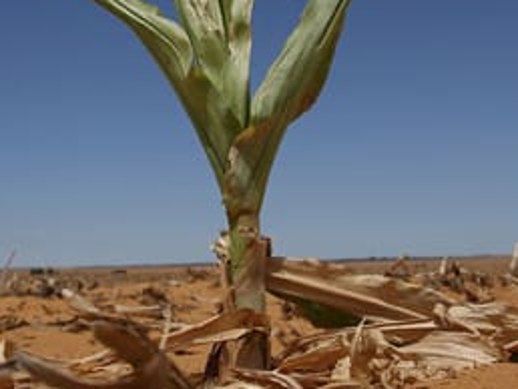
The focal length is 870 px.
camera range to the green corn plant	21.1 in.
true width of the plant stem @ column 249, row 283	0.7 in.
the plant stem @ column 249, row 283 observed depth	19.8 in.
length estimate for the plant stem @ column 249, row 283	3.6 in.
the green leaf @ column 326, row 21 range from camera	21.2 in.
